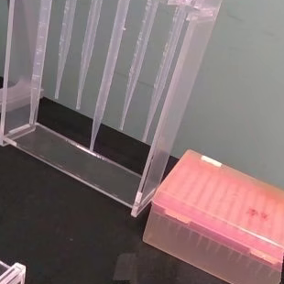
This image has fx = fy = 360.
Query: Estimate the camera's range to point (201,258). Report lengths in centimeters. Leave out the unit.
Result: 28.8
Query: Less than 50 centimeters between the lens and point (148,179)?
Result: yes
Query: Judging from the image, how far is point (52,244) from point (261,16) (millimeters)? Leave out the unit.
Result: 517
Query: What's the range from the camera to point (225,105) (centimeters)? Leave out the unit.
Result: 70.5
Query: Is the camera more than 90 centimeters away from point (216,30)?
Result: no
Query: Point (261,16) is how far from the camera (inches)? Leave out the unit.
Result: 23.8
